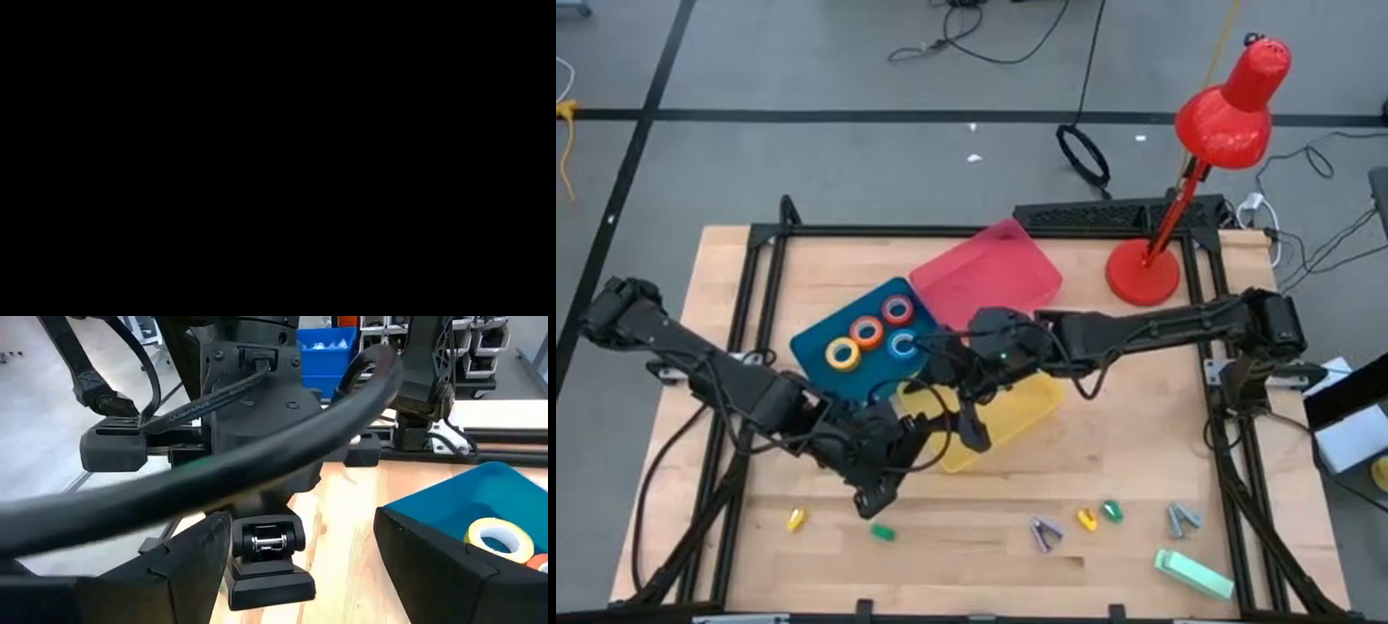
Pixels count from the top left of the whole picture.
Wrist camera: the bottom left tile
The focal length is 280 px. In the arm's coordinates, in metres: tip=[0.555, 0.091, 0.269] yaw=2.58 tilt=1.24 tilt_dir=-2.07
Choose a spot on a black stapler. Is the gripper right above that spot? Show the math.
Black stapler: pixel (266, 565)
Spot straight below the gripper: (305, 534)
Offset right in the picture ≈ -0.018 m
Offset up in the picture ≈ -0.008 m
Picture right, in the arm's axes = (cos(yaw), sin(yaw)) = (cos(2.58), sin(2.58)) = (-0.846, 0.533)
Picture up, in the arm's axes = (-sin(yaw), cos(yaw)) = (-0.533, -0.846)
Move = offset right × picture right + offset up × picture up = -0.018 × (-0.846, 0.533) + (-0.008) × (-0.533, -0.846) = (0.019, -0.003) m
Goal = tip + move = (0.555, 0.091) + (0.019, -0.003) = (0.574, 0.088) m
Length of the move = √(0.019² + (-0.003)²) = 0.019 m
Lined up (within 0.02 m)? 0.019 < 0.02, so yes
